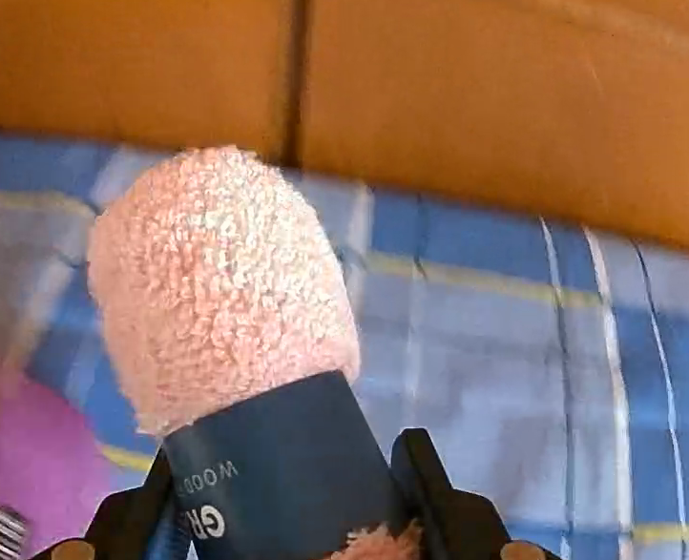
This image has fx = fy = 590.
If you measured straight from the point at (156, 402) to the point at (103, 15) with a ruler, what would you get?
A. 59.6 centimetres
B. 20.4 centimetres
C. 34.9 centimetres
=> C
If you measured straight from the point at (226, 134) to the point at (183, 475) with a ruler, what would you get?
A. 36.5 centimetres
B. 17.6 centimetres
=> A
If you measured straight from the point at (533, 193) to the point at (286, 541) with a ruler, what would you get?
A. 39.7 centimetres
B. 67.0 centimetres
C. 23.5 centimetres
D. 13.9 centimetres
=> A
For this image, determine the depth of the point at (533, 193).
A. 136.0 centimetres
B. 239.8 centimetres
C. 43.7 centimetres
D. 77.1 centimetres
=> C
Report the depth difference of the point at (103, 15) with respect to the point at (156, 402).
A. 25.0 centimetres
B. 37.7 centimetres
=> A
